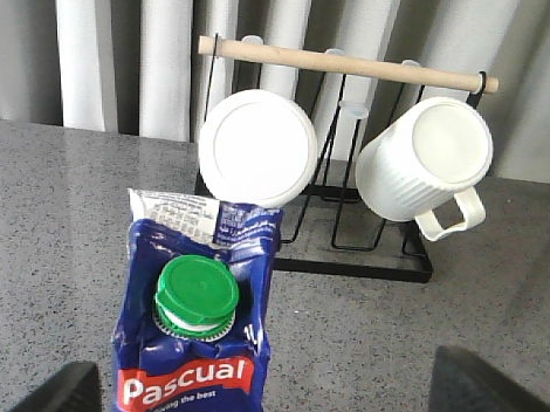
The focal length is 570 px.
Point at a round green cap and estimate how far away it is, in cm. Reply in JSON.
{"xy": [198, 288], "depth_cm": 21.1}
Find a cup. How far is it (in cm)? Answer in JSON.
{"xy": [428, 159], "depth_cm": 43.0}
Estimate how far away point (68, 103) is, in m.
0.62
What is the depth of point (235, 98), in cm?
40.5
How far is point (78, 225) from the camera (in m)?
0.52
